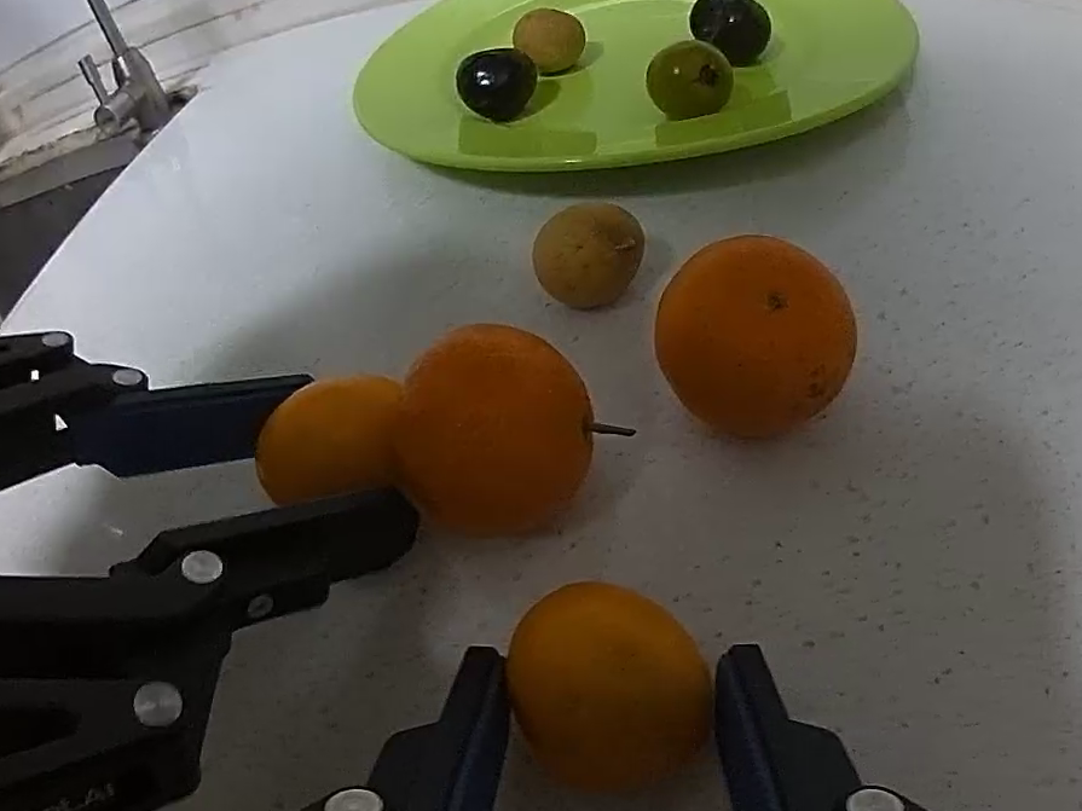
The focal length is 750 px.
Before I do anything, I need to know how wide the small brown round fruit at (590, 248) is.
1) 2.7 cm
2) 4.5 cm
1
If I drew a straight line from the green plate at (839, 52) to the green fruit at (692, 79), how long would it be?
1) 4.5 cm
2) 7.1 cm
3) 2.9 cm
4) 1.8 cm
2
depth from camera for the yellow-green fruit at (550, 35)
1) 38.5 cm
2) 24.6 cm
2
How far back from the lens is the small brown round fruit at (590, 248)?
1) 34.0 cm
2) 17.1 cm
2
